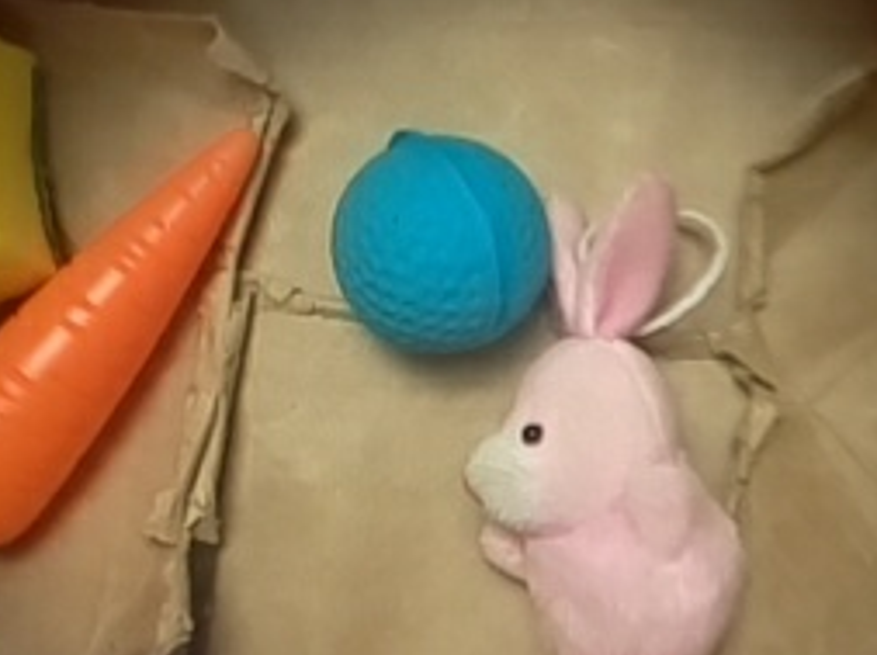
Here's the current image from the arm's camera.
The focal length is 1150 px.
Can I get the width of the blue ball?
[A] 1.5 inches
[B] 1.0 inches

[A]

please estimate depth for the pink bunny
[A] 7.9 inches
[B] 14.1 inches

[A]

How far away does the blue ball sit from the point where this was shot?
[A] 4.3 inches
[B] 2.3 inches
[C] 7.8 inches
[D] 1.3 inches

[C]

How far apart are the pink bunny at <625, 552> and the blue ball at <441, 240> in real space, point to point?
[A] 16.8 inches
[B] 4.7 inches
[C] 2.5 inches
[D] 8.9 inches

[C]

